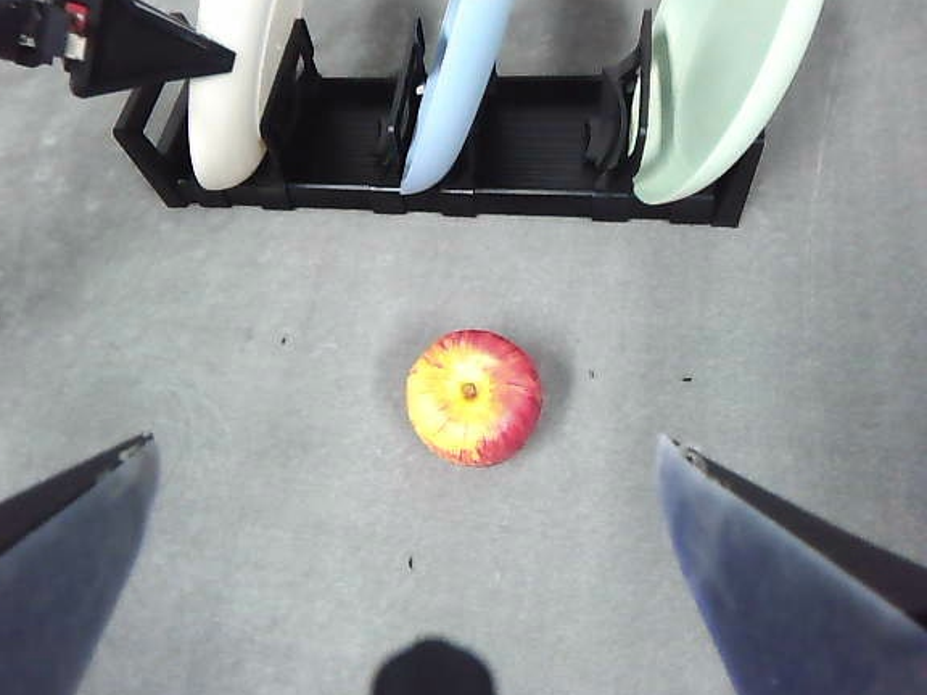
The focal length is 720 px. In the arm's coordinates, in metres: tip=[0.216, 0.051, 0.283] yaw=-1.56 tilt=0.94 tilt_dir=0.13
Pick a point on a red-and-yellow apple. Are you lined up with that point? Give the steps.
Red-and-yellow apple: pixel (473, 393)
Where the gripper would land if lowered straight down: (502, 658)
Error right in the image ≈ -0.005 m
Error up in the image ≈ 0.114 m
Image right, in the arm's axes = (cos(yaw), sin(yaw)) = (cos(-1.56), sin(-1.56)) = (0.011, -1.000)
Image up, in the arm's axes = (-sin(yaw), cos(yaw)) = (1.000, 0.011)
Move = error right × image right + error up × image up = -0.005 × (0.011, -1.000) + 0.114 × (1.000, 0.011) = (0.114, 0.006) m
Goal = tip + move = (0.216, 0.051) + (0.114, 0.006) = (0.330, 0.057) m
Distance to move = √(0.114² + 0.006²) = 0.114 m
Lined up (within 0.02 m)? 0.114 ≥ 0.02, so no
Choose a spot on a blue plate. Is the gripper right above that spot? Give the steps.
Blue plate: pixel (478, 12)
Where the gripper would land if lowered straight down: (502, 658)
Error right in the image ≈ 0.011 m (measured parallel to the ground, though from here the point appears left of the landing spot)
Error up in the image ≈ 0.259 m
Image right, in the arm's axes = (cos(yaw), sin(yaw)) = (cos(-1.56), sin(-1.56)) = (0.011, -1.000)
Image up, in the arm's axes = (-sin(yaw), cos(yaw)) = (1.000, 0.011)
Move = error right × image right + error up × image up = 0.011 × (0.011, -1.000) + 0.259 × (1.000, 0.011) = (0.259, -0.008) m
Goal = tip + move = (0.216, 0.051) + (0.259, -0.008) = (0.475, 0.043) m
Distance to move = √(0.259² + (-0.008)²) = 0.259 m
Lined up (within 0.02 m)? 0.259 ≥ 0.02, so no
